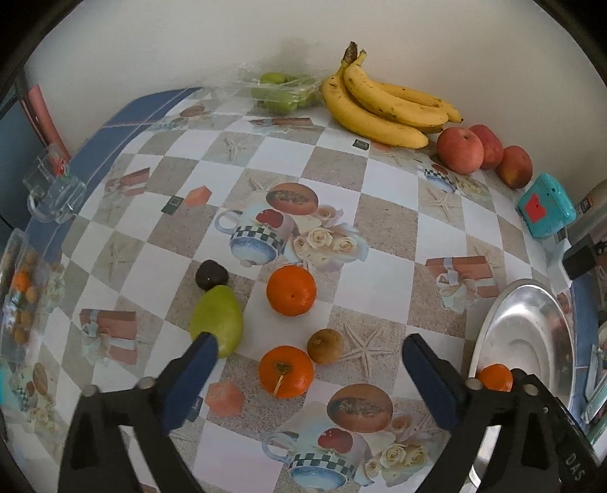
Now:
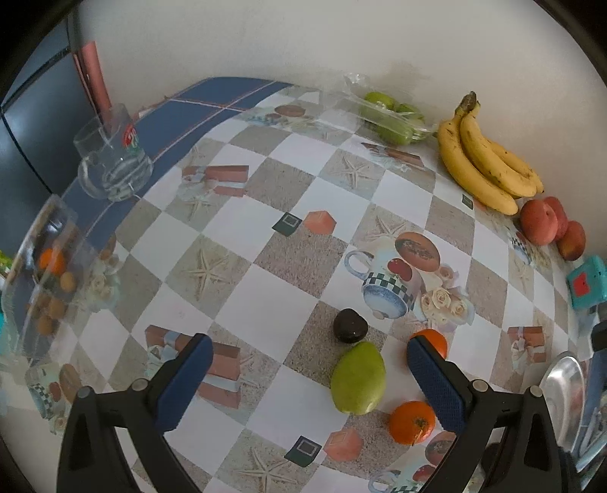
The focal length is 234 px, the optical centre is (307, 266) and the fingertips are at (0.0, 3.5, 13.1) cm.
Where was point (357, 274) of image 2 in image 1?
[226, 231]
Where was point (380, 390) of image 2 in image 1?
[226, 329]
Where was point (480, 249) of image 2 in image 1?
[374, 184]
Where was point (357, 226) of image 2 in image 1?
[230, 191]
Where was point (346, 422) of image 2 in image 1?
[222, 373]
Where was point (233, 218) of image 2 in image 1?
[135, 211]
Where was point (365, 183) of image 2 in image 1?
[242, 153]
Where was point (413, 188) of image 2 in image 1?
[293, 145]
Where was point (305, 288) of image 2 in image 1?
[182, 252]
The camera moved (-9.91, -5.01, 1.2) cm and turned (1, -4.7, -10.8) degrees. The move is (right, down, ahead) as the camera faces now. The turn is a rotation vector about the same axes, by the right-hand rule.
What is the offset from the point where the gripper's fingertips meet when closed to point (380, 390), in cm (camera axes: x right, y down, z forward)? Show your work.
In image 1: (226, 329)
Lens distortion: too large to triangulate
Depth by eye: about 13.7 cm
Right of the camera: about 5.0 cm
Down from the camera: about 8.4 cm
Offset = (right, down, depth) - fingertips = (5.0, 8.4, 13.7) - (0.0, 3.5, 13.1) = (5.0, 4.9, 0.6) cm
Would closing now pinch that exact spot? no
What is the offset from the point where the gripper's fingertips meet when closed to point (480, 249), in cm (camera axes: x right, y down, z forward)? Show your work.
In image 1: (374, 184)
Lens distortion: too large to triangulate
Depth by eye: about 22.7 cm
Right of the camera: about 21.1 cm
Down from the camera: about -2.1 cm
Offset = (right, down, depth) - fingertips = (21.1, -2.1, 22.7) - (0.0, 3.5, 13.1) = (21.1, -5.6, 9.6) cm
Would closing now pinch that exact spot? no
